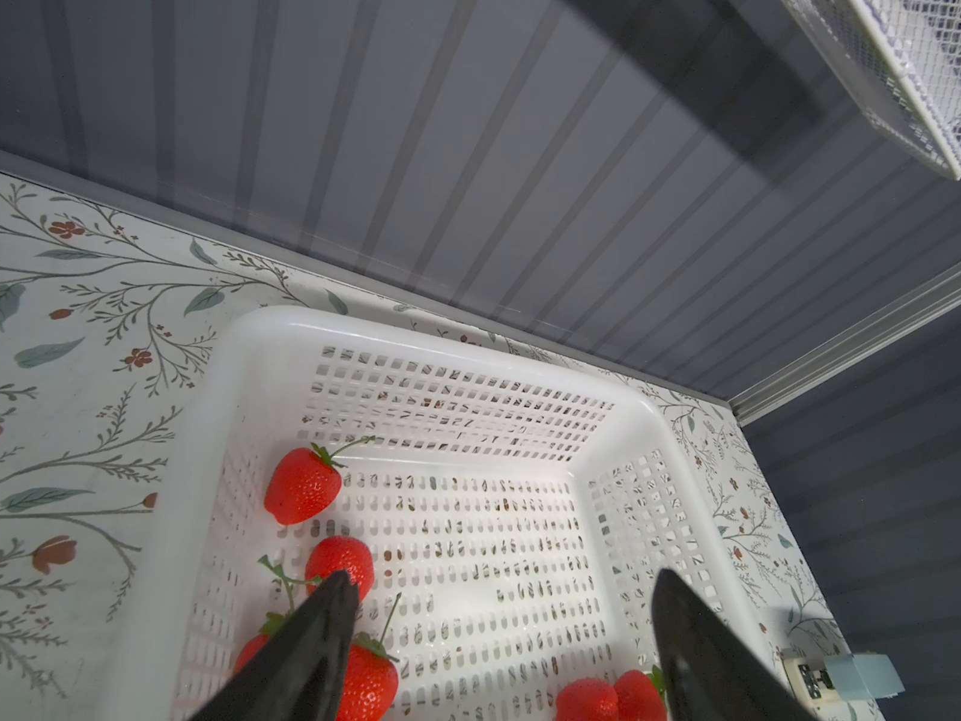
how far left-right is the strawberry at x=303, y=491 relative to the hand
Answer in a sentence. It's 12.0 cm left.
Tell me which way, left or right, the TCP should go for the white basket at x=522, y=501. Tell me briefly. The white basket at x=522, y=501? right.
How much further along its pointing direction must the tool tip go to reach the level of the strawberry at x=303, y=491? Tell me briefly. Around 12.3 cm forward.
If the gripper moves 10 cm in the direction it points, is it still short of the white basket at x=522, y=501, or not? True or false? True
